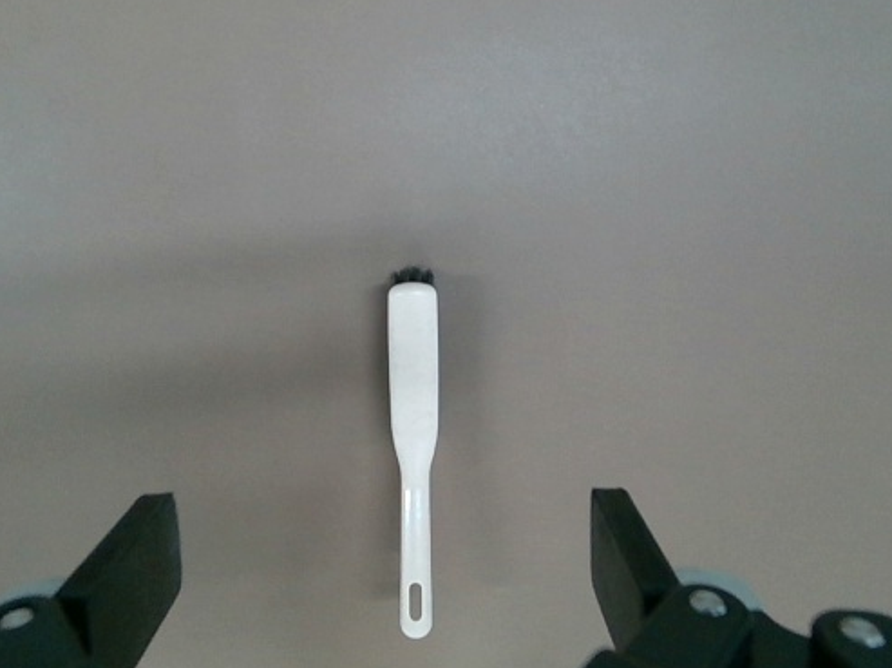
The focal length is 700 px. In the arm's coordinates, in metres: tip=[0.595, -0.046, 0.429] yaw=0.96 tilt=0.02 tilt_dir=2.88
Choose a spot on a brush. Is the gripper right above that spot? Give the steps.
Brush: at (413, 303)
Where the gripper would land: (416, 267)
Error right in the image ≈ -0.003 m
Error up in the image ≈ -0.023 m
Image right, in the arm's axes = (cos(yaw), sin(yaw)) = (cos(0.96), sin(0.96)) = (0.574, 0.819)
Image up, in the arm's axes = (-sin(yaw), cos(yaw)) = (-0.819, 0.574)
Move = error right × image right + error up × image up = -0.003 × (0.574, 0.819) + (-0.023) × (-0.819, 0.574) = (0.017, -0.016) m
New position = tip + move = (0.595, -0.046) + (0.017, -0.016) = (0.612, -0.062) m
Length of the move = √(0.017² + (-0.016)²) = 0.023 m
Lined up (within 0.02 m)? 0.023 ≥ 0.02, so no
